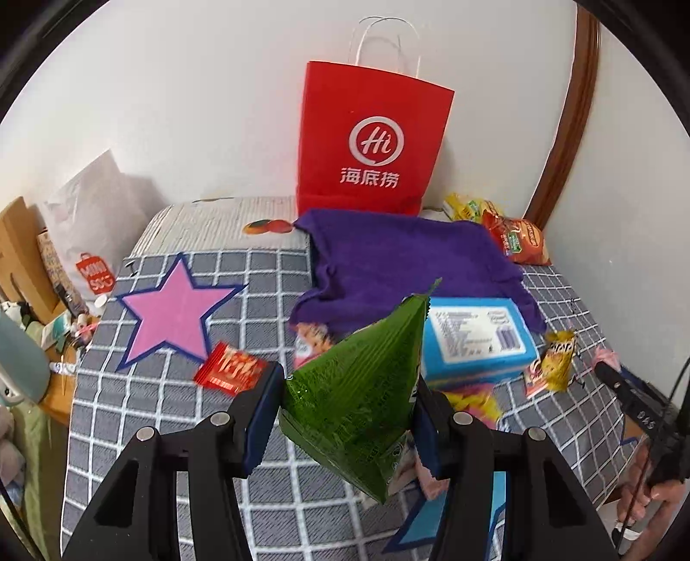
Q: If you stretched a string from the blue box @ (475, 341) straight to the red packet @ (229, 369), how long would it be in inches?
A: 9.2
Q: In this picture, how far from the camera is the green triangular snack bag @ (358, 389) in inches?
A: 3.3
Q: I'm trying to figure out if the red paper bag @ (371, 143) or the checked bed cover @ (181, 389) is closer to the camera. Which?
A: checked bed cover
